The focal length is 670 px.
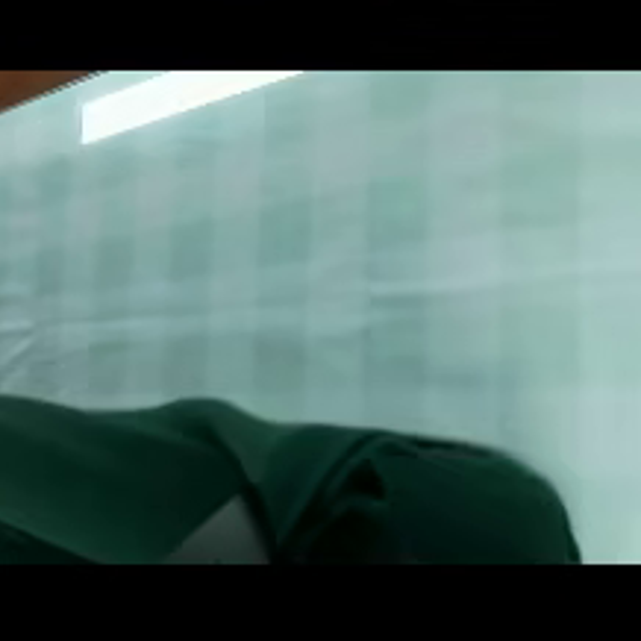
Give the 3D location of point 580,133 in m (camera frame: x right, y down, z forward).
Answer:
(0.132, -0.094, 0.357)

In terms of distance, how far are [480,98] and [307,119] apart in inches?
4.39

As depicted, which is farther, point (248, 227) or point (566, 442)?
point (248, 227)

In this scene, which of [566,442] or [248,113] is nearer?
[566,442]

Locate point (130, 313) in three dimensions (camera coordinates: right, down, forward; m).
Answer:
(-0.142, -0.006, 0.499)

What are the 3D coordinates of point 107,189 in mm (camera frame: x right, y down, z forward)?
(-168, -103, 528)

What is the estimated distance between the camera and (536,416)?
341 millimetres

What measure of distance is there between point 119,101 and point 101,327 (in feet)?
0.589

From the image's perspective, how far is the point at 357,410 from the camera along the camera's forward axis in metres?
0.390

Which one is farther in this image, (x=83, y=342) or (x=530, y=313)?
(x=83, y=342)

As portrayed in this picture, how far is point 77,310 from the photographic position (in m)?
0.530

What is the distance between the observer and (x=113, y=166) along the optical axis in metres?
0.527

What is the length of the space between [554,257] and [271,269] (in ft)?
0.570

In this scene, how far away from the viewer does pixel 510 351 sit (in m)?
0.353

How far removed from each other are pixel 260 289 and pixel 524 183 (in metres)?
0.172

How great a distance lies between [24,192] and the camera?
58.1cm

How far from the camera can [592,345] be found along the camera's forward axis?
0.334m

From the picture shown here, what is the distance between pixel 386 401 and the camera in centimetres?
38.1

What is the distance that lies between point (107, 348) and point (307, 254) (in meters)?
0.183

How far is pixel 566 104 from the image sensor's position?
362mm

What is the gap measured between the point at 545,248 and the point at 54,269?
0.389m
